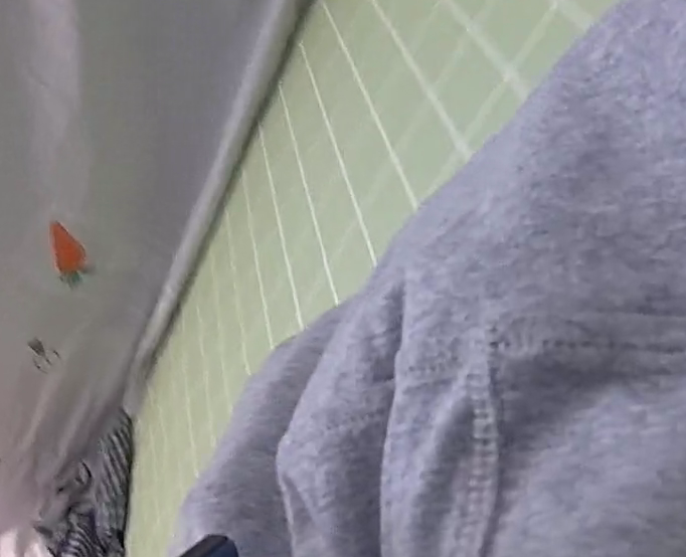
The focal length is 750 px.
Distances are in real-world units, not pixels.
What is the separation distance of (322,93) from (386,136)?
124 mm

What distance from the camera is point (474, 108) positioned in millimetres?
303

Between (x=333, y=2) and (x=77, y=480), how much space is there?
604 mm

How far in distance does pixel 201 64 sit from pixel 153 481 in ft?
1.207

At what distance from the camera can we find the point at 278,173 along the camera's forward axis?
1.710 ft

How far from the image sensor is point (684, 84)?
4.21 inches

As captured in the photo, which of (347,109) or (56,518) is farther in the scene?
(56,518)

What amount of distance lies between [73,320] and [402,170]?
0.453 m

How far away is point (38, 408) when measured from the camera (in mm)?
750

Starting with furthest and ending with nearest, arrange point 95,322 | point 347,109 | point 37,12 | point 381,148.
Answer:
1. point 95,322
2. point 37,12
3. point 347,109
4. point 381,148

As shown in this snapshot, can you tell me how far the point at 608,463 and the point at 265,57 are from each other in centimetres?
52.4

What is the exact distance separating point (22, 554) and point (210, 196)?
47.8 cm

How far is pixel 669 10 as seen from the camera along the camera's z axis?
0.113m

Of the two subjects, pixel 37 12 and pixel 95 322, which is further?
pixel 95 322

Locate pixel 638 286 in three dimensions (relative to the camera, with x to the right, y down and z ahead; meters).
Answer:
(0.038, 0.000, 0.093)

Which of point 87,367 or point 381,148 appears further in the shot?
point 87,367

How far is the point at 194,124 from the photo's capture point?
593 mm

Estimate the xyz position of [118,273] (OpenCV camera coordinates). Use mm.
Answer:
(-205, -7, 668)

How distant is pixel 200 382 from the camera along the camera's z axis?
577 millimetres

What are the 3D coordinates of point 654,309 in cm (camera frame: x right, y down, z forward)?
(4.0, 0.3, 9.1)

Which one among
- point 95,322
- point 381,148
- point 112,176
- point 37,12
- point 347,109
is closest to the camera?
point 381,148

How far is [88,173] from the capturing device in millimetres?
592

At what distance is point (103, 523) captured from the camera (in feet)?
2.403
